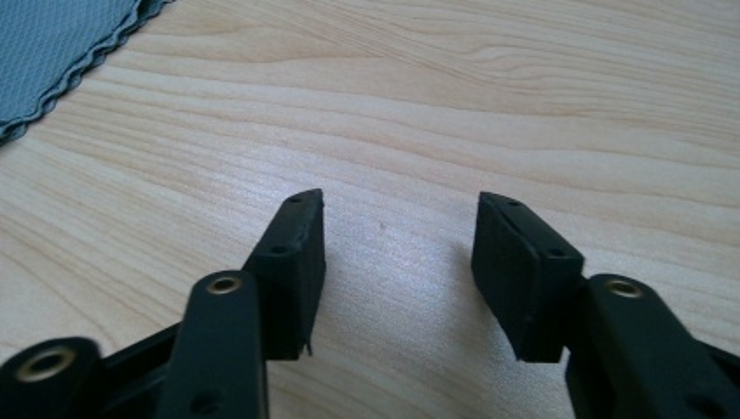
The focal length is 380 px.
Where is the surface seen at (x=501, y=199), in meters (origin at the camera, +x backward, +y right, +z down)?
(-0.088, 0.031, -0.002)

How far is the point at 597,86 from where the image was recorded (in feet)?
0.481

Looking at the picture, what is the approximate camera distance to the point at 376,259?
0.110 metres

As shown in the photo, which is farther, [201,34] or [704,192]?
[201,34]

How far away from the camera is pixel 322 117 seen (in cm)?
13.7

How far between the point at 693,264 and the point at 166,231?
156 mm

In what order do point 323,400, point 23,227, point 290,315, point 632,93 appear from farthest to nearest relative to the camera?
point 632,93 > point 23,227 > point 323,400 > point 290,315

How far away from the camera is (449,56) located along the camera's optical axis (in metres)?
0.154

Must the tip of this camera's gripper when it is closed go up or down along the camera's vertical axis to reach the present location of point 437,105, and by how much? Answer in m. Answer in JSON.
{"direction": "up", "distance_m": 0.045}

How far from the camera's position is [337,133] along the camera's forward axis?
133 millimetres

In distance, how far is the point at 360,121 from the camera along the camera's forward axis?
13.6 cm

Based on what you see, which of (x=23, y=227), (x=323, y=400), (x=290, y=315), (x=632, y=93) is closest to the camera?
(x=290, y=315)

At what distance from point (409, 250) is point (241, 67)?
101mm

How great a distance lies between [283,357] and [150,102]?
11.8 centimetres

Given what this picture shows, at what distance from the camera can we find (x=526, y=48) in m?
0.158

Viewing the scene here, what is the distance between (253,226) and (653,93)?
155 mm

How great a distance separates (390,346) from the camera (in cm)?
9.8

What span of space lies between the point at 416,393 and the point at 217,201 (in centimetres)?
8.1

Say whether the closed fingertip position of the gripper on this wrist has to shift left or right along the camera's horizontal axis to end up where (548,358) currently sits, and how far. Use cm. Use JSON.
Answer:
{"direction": "right", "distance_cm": 2.6}

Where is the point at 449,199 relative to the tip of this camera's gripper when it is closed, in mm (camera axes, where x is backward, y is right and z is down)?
(-8, 16, -9)

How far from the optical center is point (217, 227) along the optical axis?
0.115m

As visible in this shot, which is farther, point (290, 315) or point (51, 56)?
point (51, 56)

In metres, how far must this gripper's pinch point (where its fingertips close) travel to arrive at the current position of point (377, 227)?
0.007

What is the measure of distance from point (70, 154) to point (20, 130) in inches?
0.94

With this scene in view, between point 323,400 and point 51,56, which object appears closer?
point 323,400

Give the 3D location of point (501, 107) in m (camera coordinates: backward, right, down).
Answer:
(-0.140, 0.049, -0.038)

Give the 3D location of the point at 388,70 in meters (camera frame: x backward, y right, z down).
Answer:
(-0.150, 0.007, -0.055)
